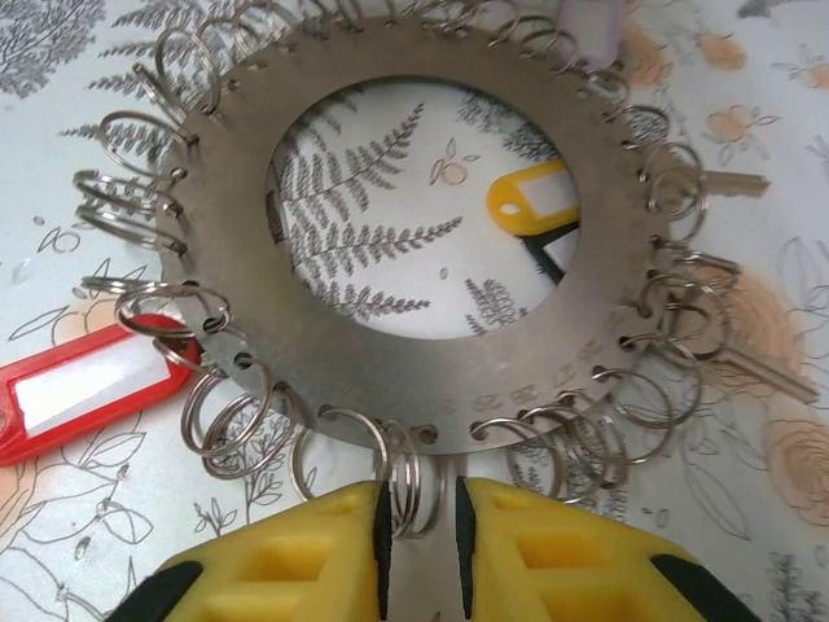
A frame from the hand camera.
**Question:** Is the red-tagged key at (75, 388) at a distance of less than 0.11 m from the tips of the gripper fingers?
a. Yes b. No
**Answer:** a

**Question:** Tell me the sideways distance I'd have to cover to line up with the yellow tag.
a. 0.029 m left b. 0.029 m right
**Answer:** b

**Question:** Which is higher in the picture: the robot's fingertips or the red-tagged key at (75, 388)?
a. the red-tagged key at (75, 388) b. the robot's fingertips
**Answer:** a

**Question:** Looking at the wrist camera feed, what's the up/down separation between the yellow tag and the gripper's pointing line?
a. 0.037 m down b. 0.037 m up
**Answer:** b

